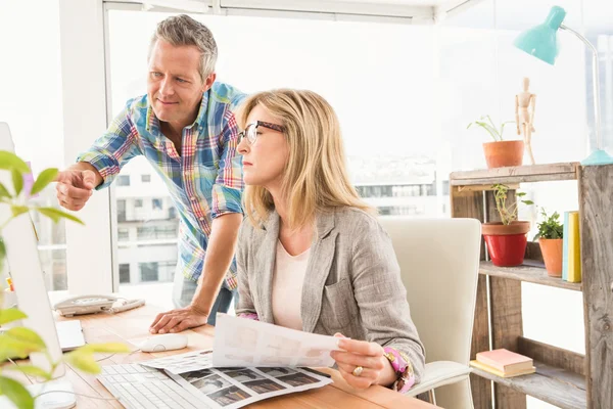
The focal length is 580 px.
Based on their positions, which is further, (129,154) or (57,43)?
(57,43)

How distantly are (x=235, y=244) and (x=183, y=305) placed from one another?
520 mm

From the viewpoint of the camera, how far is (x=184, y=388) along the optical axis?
97 centimetres

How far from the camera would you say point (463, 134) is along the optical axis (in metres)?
4.53

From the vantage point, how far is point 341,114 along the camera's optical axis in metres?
4.50

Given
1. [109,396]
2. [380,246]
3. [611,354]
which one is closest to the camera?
[109,396]

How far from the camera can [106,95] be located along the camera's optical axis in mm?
3959

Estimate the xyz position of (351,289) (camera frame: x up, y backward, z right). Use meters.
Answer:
(-0.19, -1.33, 0.10)

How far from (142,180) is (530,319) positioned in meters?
2.69

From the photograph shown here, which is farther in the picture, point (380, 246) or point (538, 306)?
point (538, 306)

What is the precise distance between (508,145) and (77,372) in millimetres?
2191

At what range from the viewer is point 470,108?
14.6 ft

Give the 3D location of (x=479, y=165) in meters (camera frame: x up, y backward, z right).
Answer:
(0.29, -4.35, 1.29)

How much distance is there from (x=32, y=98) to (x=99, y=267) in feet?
3.91

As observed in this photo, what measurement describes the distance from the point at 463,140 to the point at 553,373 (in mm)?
2337

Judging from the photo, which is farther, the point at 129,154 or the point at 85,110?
the point at 85,110

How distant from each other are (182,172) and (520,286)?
1826 millimetres

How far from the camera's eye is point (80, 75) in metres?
3.83

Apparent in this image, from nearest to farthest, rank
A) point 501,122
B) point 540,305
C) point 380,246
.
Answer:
1. point 380,246
2. point 540,305
3. point 501,122

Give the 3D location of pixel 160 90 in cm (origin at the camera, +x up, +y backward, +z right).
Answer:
(35, -179, -45)

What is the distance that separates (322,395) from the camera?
3.06 ft

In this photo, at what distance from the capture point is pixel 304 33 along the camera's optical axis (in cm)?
443

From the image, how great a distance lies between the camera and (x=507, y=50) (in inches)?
162
